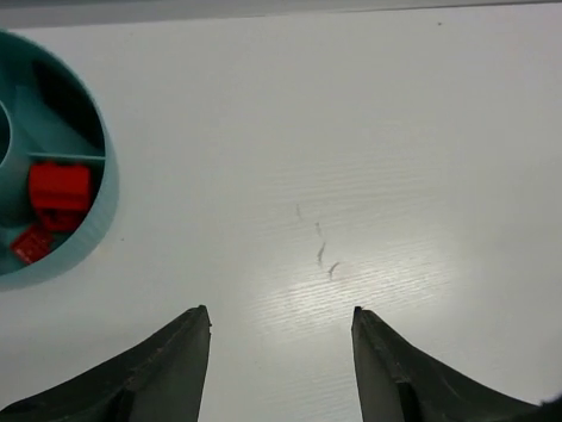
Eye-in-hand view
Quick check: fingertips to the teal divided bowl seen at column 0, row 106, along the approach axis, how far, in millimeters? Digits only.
138
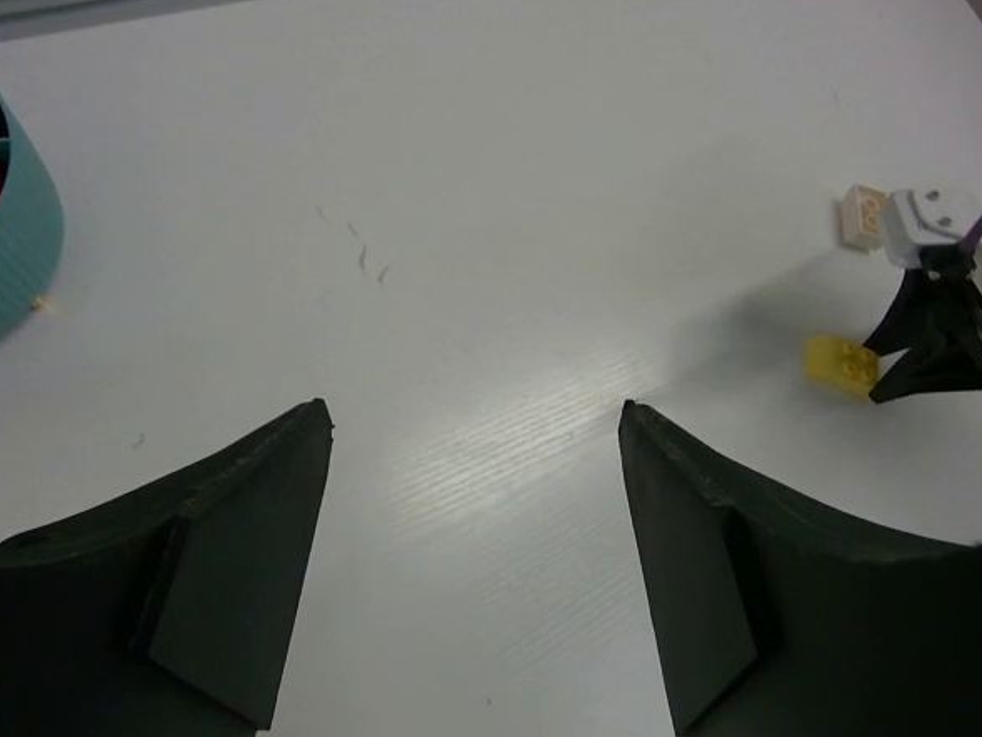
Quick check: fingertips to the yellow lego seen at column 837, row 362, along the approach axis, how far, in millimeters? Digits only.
214
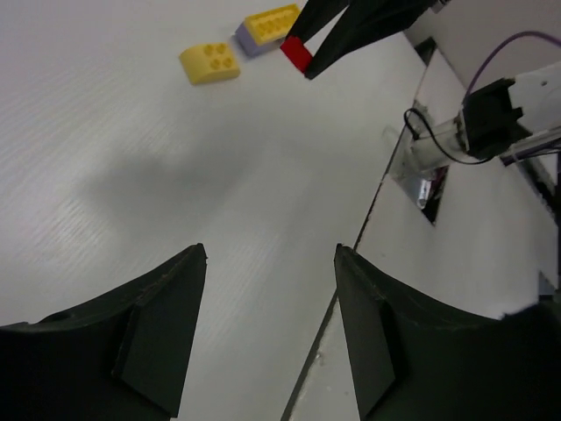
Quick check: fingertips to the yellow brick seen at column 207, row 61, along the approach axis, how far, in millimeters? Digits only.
260
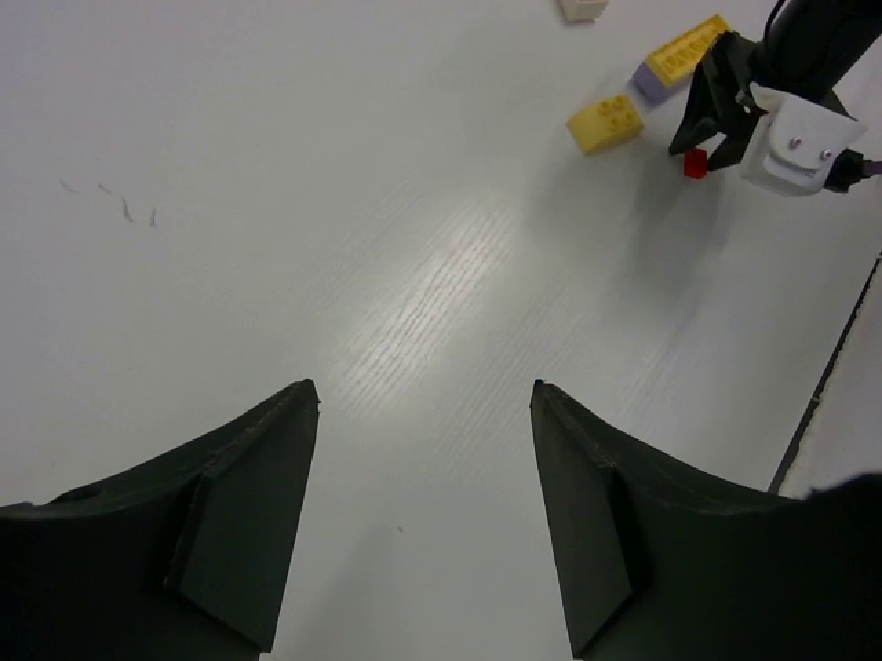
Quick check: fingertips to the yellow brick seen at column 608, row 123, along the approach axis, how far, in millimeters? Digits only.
326
